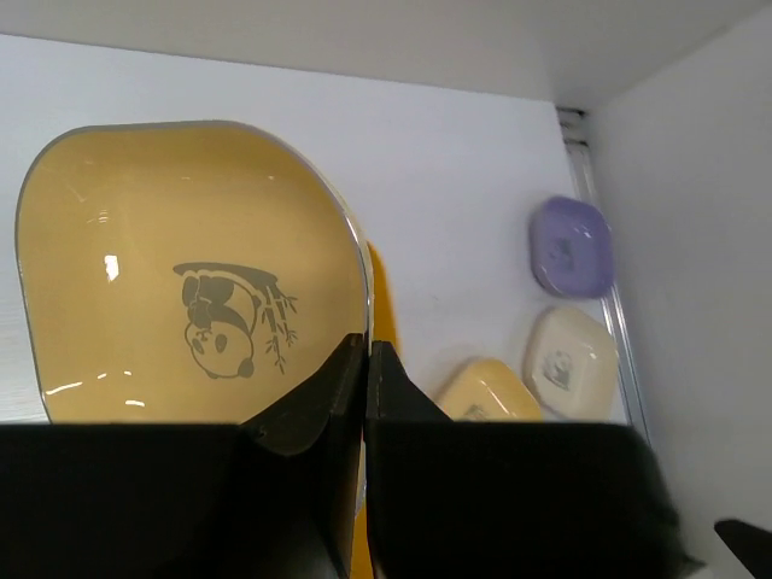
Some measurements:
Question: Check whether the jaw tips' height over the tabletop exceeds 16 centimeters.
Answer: yes

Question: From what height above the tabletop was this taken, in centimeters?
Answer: 47.7 centimeters

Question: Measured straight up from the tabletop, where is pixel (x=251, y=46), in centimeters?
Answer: 2.6 centimeters

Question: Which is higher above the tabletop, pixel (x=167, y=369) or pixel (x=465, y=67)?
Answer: pixel (x=167, y=369)

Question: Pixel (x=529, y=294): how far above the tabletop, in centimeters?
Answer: 0.0 centimeters

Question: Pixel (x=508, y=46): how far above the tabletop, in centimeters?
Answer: 9.2 centimeters

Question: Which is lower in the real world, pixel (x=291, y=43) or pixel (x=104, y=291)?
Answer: pixel (x=291, y=43)

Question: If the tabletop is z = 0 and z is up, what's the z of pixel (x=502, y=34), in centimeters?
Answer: 10.9 centimeters

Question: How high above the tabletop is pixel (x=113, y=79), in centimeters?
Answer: 0.0 centimeters

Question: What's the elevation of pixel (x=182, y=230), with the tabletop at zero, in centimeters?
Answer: 28.4 centimeters

